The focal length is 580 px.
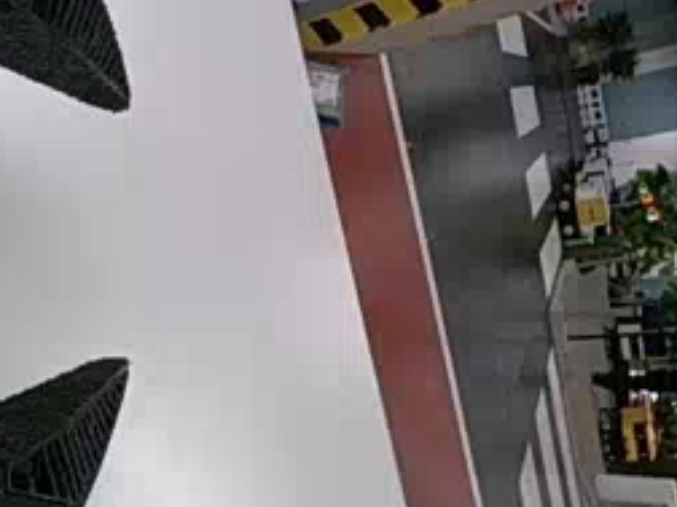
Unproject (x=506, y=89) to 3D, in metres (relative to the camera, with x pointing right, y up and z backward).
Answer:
(1.763, 1.724, -6.013)

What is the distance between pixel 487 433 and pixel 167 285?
12.560 feet

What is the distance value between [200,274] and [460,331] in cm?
338.5

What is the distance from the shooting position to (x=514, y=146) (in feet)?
19.66

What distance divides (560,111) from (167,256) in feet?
35.68

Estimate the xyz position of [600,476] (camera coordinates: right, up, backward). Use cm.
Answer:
(319.4, -271.7, -708.6)

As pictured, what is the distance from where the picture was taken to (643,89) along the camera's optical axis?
1226.5 cm

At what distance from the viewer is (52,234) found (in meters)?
0.27

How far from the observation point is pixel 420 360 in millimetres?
2941

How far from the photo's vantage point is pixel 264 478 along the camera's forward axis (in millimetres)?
396

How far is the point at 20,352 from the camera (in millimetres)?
255

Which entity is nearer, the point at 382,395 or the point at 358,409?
the point at 358,409

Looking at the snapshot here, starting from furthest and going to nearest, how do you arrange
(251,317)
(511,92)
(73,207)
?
(511,92) > (251,317) > (73,207)

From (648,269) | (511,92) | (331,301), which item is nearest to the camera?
(331,301)

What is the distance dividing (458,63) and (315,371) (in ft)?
14.29

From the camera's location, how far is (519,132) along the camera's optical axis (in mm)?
6430

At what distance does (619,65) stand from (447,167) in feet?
35.20

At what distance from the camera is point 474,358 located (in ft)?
12.35

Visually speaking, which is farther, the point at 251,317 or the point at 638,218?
the point at 638,218

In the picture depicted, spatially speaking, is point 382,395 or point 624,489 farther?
point 624,489

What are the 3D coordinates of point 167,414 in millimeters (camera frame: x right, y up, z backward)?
(-95, -90, -328)

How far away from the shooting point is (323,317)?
1.584ft

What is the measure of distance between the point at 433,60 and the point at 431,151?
0.75 meters
